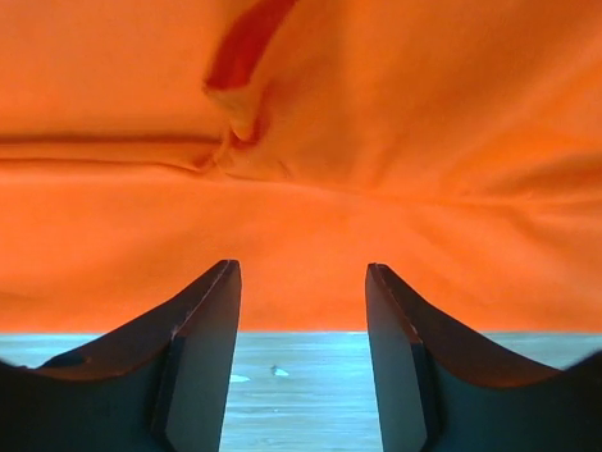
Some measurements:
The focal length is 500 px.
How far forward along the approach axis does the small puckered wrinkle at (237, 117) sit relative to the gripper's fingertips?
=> roughly 6.8 centimeters
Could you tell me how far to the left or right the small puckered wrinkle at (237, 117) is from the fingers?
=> 2.5 centimeters left
